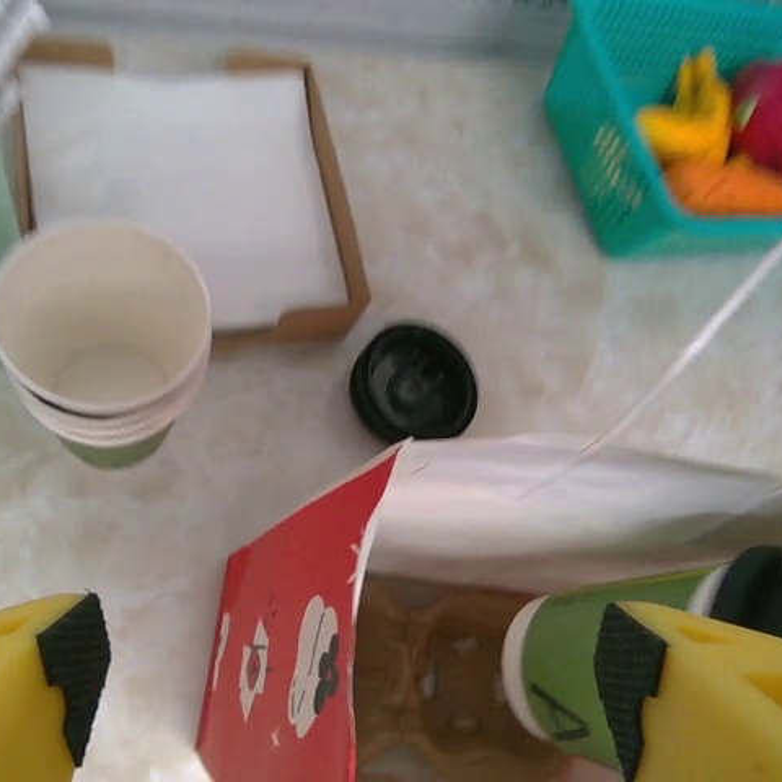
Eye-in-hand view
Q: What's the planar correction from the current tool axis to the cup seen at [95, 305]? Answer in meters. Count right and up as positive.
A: [-0.131, -0.029]
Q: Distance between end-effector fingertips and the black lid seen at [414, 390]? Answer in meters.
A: 0.366
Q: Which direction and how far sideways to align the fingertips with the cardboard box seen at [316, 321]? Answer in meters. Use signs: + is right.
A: -0.024
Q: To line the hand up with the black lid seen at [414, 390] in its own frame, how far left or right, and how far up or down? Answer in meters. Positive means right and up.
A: [0.044, -0.124]
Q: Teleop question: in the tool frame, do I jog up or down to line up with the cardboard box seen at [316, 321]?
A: down
